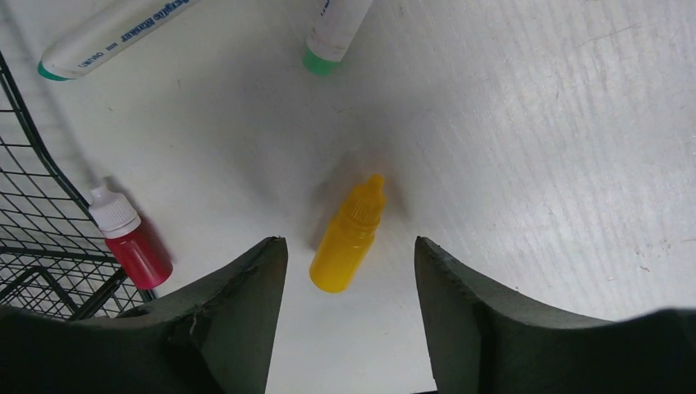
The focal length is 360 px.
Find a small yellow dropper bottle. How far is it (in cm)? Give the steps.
Pixel: (353, 222)
Edges: (329, 222), (373, 242)
Apparent span = sqrt((373 - 329)**2 + (242 - 222)**2) = 48 px
Actual span ~ 2.0 cm
Depth = focal length * actual span / apparent span = 360 * 2.0 / 48 = 15.0 cm
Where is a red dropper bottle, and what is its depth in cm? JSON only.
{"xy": [131, 242], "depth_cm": 17.5}
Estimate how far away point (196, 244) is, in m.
0.189
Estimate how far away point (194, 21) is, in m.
0.124
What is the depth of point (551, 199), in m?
0.140
